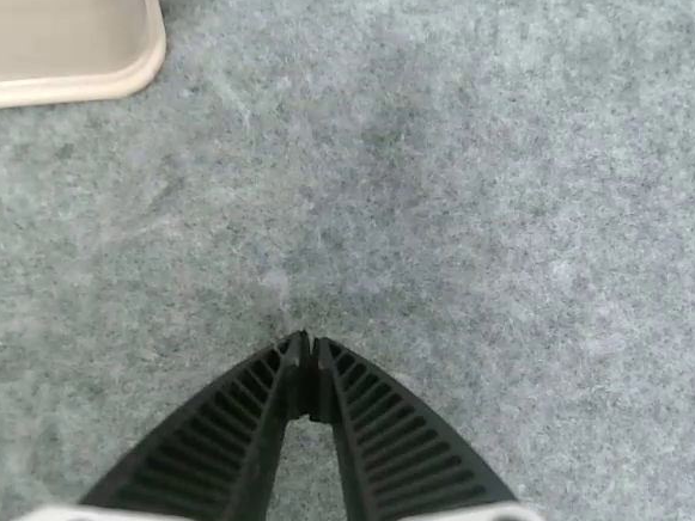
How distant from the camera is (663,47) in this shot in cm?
19.3

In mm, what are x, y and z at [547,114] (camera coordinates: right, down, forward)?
(64, -47, 176)

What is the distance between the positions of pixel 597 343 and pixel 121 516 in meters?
0.138

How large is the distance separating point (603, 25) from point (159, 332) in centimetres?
17.5

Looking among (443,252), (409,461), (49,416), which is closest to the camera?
(409,461)

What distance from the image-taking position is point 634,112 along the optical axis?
18.4 centimetres

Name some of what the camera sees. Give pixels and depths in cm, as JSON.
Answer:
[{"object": "basket", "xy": [52, 37], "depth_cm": 12.5}]

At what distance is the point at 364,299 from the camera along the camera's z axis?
15.0cm

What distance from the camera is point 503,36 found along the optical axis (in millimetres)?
179

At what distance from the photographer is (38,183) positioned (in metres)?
0.138

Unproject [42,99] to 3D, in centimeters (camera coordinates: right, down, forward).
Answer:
(-8.0, -4.2, 14.0)

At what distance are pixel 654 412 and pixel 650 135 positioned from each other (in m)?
0.089

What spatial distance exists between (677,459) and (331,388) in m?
0.115

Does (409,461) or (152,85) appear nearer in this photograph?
(409,461)

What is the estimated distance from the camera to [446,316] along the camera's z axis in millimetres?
155

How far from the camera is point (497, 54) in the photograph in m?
0.177

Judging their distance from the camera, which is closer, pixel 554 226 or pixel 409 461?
pixel 409 461

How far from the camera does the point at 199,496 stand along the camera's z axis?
83mm
